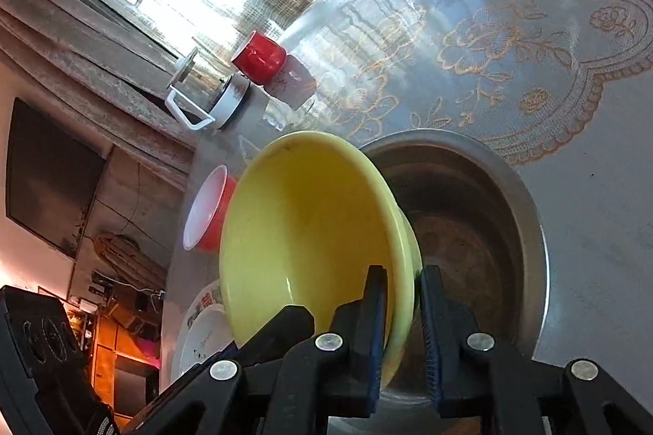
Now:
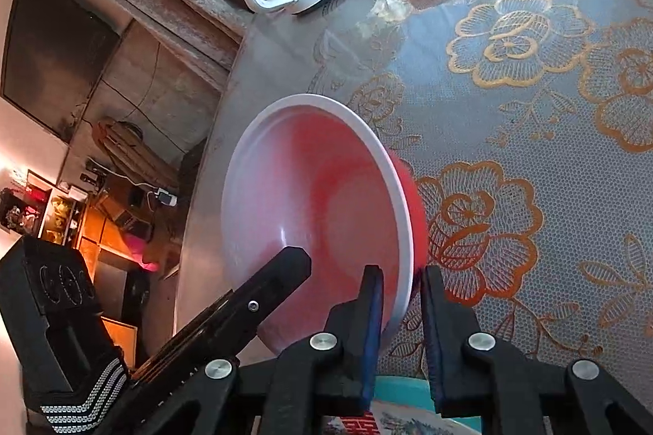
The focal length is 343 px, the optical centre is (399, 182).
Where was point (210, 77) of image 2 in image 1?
[184, 186]
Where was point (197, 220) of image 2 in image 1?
[172, 270]
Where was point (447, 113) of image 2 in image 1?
hidden
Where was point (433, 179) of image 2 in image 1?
hidden
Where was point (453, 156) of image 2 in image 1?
hidden
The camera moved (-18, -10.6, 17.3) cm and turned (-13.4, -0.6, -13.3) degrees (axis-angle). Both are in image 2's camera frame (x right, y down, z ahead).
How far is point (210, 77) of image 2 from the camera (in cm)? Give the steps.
Same point in image 1: (184, 186)
Lens distortion: too large to triangulate
Estimated depth ≈ 101.7 cm
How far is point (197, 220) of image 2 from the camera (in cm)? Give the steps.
Same point in image 1: (172, 270)
Lens distortion: too large to triangulate
Estimated depth ≈ 35.4 cm
